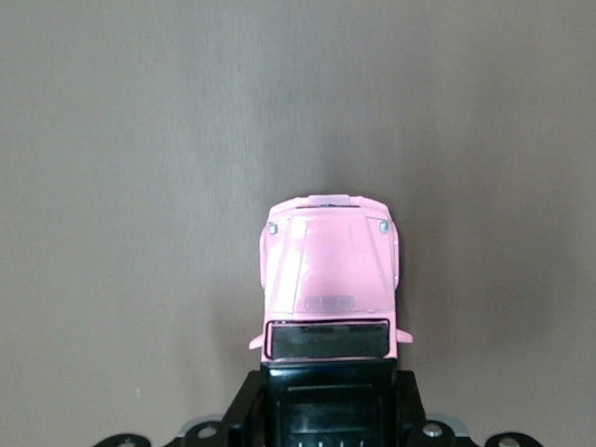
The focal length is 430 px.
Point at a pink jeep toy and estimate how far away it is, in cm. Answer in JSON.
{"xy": [327, 245], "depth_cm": 15.0}
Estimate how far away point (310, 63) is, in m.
0.17
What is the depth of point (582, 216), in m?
0.18
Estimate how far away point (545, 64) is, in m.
0.17
